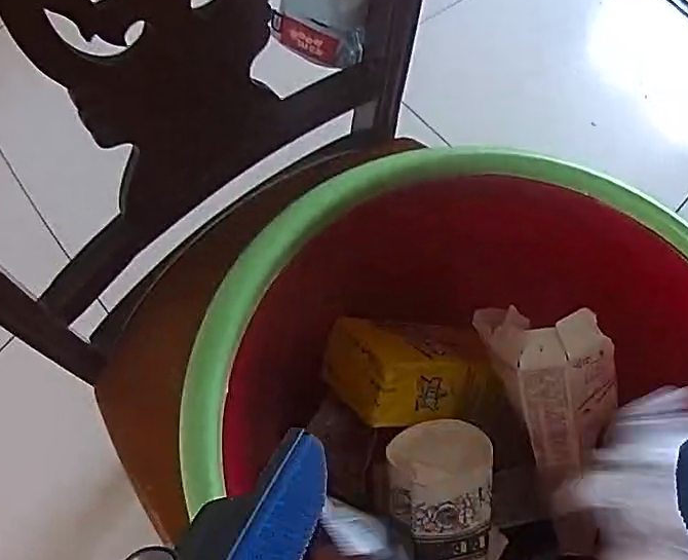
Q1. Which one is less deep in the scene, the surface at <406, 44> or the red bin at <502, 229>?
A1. The red bin at <502, 229>.

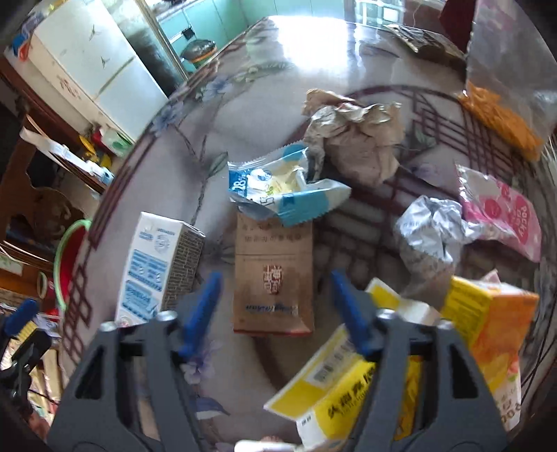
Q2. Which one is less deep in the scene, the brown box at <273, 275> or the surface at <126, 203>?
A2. The brown box at <273, 275>.

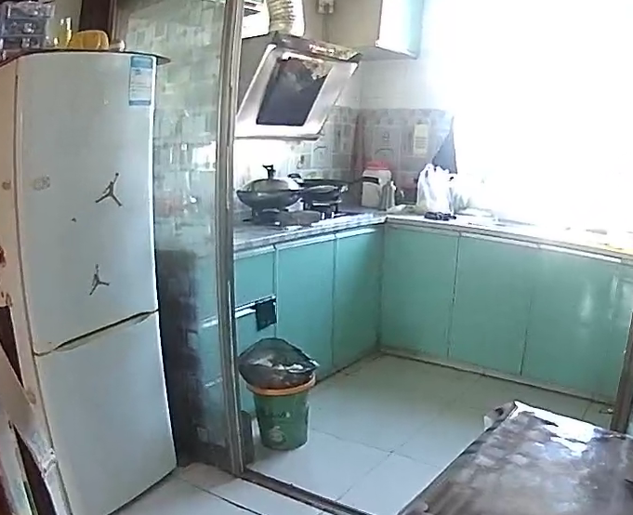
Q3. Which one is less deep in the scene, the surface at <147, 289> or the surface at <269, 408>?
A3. The surface at <147, 289>.

